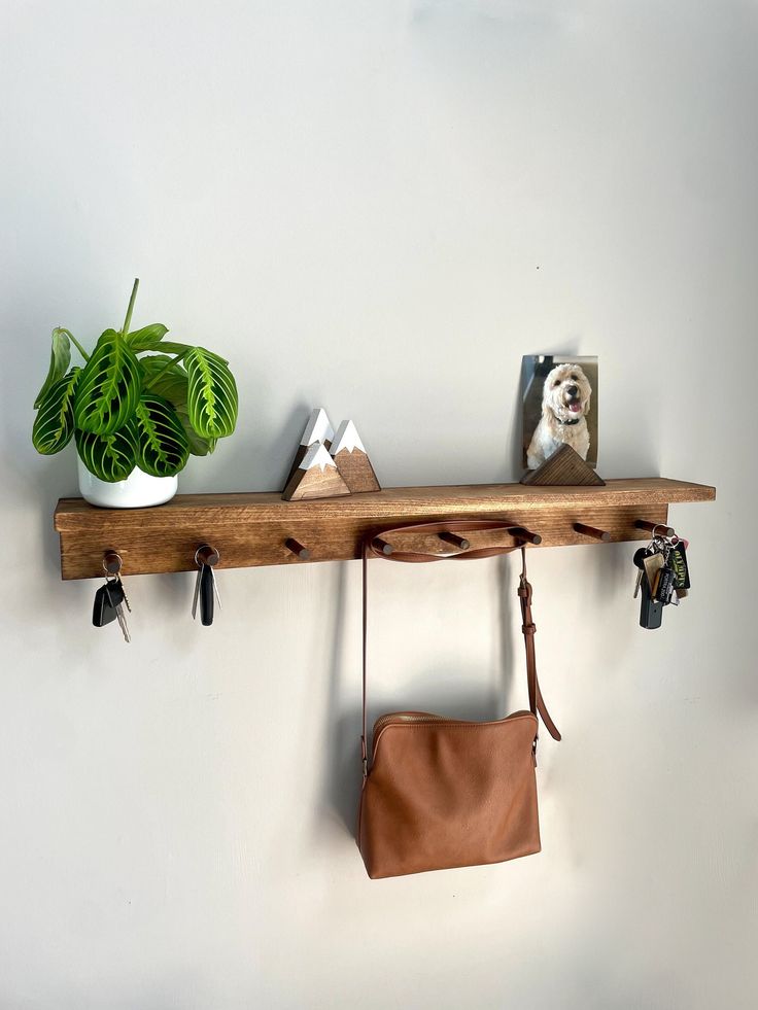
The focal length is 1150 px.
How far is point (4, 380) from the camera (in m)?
1.431
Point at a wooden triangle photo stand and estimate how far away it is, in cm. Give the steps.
Location: (563, 471)
Edge pixels: (524, 474), (600, 477)
Span in the image = √((600 − 524)² + (477 − 474)²) = 76 px
True span ≈ 10.7 cm
Depth = focal length × true span ÷ span in the image = 1150 × 10.7 ÷ 76 = 161.9 cm
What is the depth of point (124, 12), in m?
1.427
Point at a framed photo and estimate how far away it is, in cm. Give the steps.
Location: (558, 407)
Edge pixels: (548, 458), (559, 354)
Span in the image = √((559 − 548)² + (458 − 354)²) = 105 px
True span ≈ 14.9 cm
Depth = focal length × true span ÷ span in the image = 1150 × 14.9 ÷ 105 = 163.2 cm
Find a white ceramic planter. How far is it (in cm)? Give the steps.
Location: (126, 489)
Edge pixels: (79, 487), (175, 491)
Span in the image = √((175 − 79)² + (491 − 487)²) = 96 px
True span ≈ 11.6 cm
Depth = focal length × true span ÷ span in the image = 1150 × 11.6 ÷ 96 = 139.0 cm
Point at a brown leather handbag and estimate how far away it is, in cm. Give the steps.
Location: (450, 761)
Edge pixels: (441, 869), (469, 520)
Span in the image = √((469 − 441)² + (869 − 520)²) = 350 px
True span ≈ 48.4 cm
Depth = focal length × true span ÷ span in the image = 1150 × 48.4 ÷ 350 = 159.0 cm
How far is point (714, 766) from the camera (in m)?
1.826
